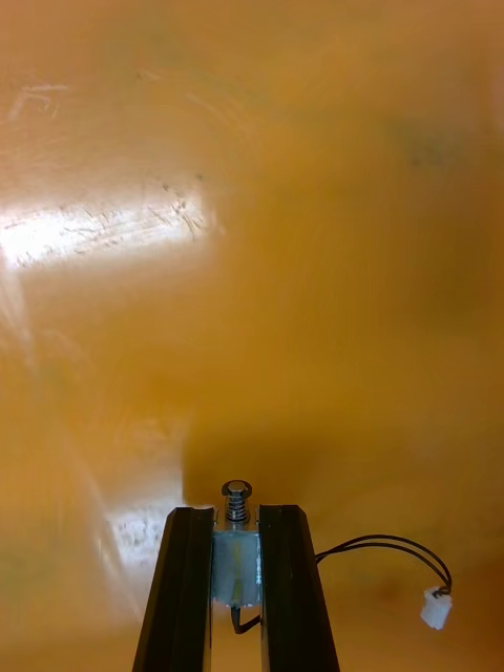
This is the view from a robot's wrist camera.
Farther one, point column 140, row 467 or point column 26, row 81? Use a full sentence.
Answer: Of point column 140, row 467 and point column 26, row 81, the one sitting further away is point column 140, row 467.
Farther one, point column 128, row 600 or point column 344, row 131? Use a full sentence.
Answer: Of point column 128, row 600 and point column 344, row 131, the one sitting further away is point column 128, row 600.
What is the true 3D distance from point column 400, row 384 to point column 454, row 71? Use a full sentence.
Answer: The distance from point column 400, row 384 to point column 454, row 71 is 70 millimeters.
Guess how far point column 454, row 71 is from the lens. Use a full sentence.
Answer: Looking through the camera, point column 454, row 71 is about 84 millimeters away.
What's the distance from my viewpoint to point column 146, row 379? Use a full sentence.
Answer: The range from the camera to point column 146, row 379 is 102 millimeters.
